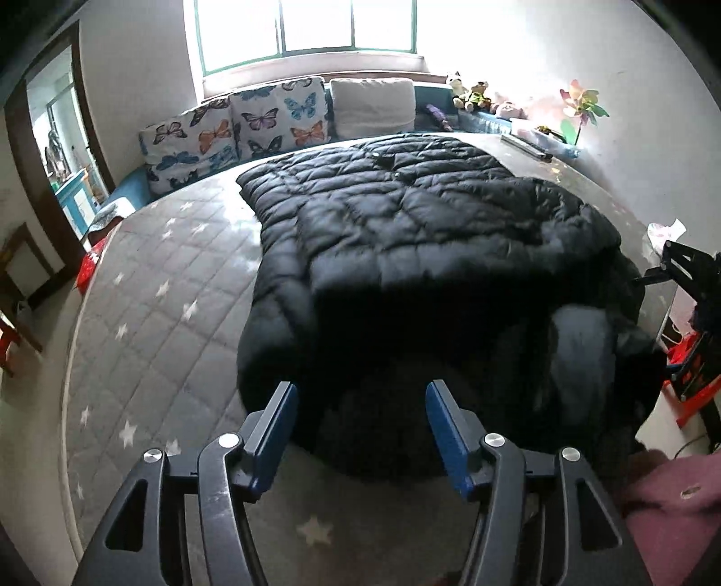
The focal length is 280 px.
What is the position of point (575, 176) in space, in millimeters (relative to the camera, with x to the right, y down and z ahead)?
(664, -415, 581)

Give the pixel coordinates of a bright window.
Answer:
(306,27)

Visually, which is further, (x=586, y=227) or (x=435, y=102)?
(x=435, y=102)

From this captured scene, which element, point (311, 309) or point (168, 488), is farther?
point (311, 309)

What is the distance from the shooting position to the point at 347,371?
20.0 centimetres

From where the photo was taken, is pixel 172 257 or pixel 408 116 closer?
pixel 172 257

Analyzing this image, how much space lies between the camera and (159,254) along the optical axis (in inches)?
14.56

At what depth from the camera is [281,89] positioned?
58.51 inches

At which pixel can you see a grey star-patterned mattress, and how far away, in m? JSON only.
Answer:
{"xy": [149, 315], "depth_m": 0.294}

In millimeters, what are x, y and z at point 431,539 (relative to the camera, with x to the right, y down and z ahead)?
(54, 171, 152)

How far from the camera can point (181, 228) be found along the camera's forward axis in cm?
41.0

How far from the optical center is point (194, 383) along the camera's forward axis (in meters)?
0.24

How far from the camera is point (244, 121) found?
5.036 feet

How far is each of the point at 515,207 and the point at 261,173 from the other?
0.42 m

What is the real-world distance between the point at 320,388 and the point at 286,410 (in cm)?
9.6

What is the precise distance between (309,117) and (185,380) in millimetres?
2132

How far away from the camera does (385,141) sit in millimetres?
519

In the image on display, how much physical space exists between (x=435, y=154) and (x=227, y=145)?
180.4cm

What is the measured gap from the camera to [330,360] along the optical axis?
7.61 inches
